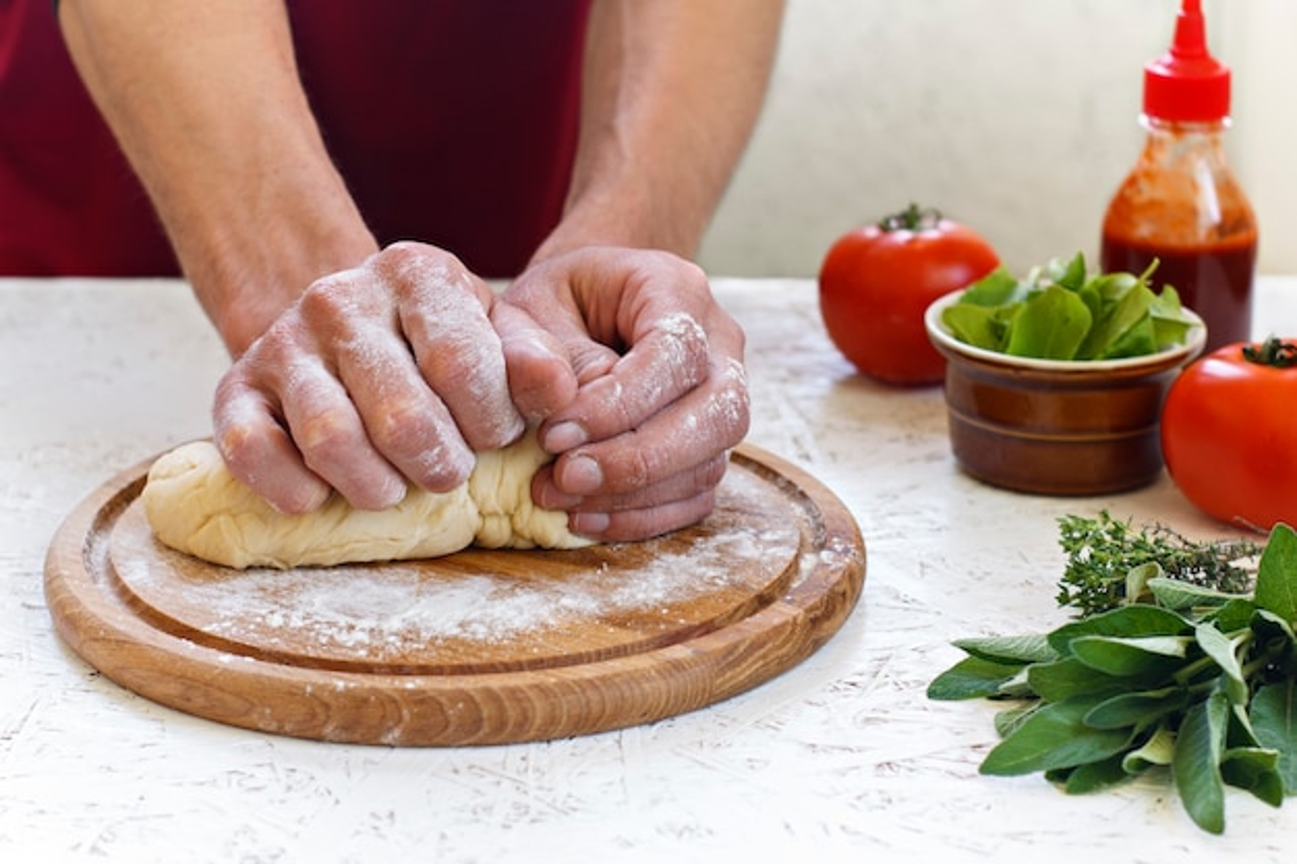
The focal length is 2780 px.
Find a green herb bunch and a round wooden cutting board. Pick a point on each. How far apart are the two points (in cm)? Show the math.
Green herb bunch: at (1142, 560), depth ≈ 100.9 cm
Round wooden cutting board: at (463, 620), depth ≈ 101.6 cm
Gap across the image ≈ 24.8 cm
Depth gap = 101.6 − 100.9 = 0.7 cm
Total distance = √(gap across the image² + depth gap²) = √(24.8² + 0.7²) = 24.8 cm
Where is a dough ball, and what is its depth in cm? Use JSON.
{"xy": [344, 529], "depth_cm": 106.1}
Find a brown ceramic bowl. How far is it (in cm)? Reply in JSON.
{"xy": [1055, 415], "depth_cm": 115.5}
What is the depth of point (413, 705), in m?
0.958
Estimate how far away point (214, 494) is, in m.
1.060
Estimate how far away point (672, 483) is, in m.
1.080
